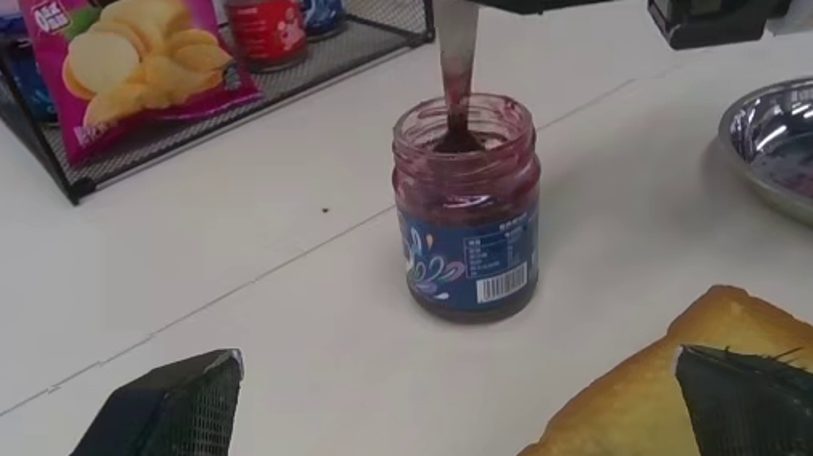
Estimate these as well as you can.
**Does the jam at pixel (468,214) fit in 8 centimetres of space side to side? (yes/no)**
Yes.

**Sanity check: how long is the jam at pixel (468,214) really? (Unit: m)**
0.086 metres.

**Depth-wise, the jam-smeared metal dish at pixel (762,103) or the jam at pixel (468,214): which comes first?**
The jam.

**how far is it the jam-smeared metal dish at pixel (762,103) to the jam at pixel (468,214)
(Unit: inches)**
8.2 inches.

